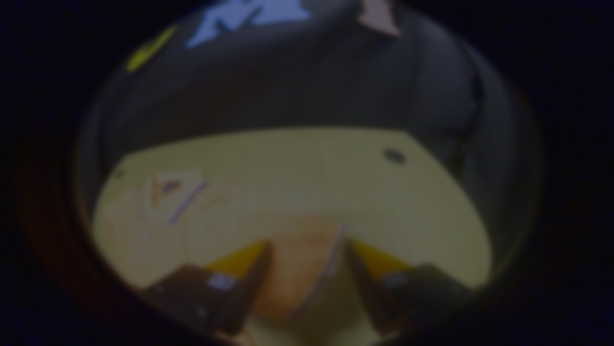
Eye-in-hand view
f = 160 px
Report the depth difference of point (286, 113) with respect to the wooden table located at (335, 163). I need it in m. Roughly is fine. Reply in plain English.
Along the optical axis, point (286, 113) is offset behind the wooden table located at (335, 163) by 0.08m.
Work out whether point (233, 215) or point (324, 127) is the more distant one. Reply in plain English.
Checking point (233, 215) against point (324, 127), the farther from the camera turns out to be point (324, 127).
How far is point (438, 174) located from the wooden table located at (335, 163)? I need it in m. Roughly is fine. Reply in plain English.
The real-world distance between point (438, 174) and the wooden table located at (335, 163) is approximately 0.24m.
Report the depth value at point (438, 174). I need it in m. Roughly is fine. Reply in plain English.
Point (438, 174) lies at roughly 0.25m from the camera.
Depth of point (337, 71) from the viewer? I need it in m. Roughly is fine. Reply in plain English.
The camera is separated from point (337, 71) by 0.28m.
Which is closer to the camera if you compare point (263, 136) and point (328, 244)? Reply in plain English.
Looking at point (263, 136) and point (328, 244), the camera sits closer to point (328, 244).
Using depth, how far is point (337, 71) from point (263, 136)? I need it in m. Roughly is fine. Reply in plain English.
Point (337, 71) and point (263, 136) are 0.26m apart.
